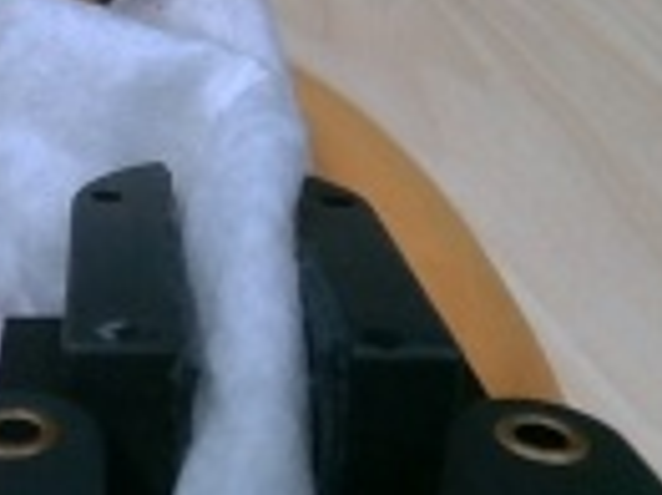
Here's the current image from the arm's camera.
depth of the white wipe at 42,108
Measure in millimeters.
94 mm

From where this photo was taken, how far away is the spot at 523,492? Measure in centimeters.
7 cm

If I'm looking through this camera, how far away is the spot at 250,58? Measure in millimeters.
100 mm

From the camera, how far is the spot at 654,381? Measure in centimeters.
22 cm

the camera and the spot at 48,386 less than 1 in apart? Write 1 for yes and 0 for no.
0

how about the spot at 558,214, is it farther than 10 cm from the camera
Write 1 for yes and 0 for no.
1

